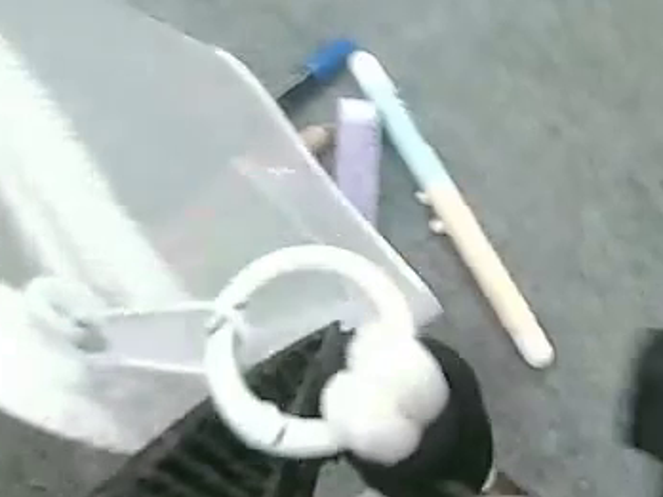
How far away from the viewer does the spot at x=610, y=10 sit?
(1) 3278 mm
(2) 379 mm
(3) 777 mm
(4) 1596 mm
(2)
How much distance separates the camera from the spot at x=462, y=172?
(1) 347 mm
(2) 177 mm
(1)
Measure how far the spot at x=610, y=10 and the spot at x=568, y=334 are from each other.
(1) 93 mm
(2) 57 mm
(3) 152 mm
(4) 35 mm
(3)
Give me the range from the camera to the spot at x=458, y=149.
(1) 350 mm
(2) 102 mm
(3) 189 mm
(1)
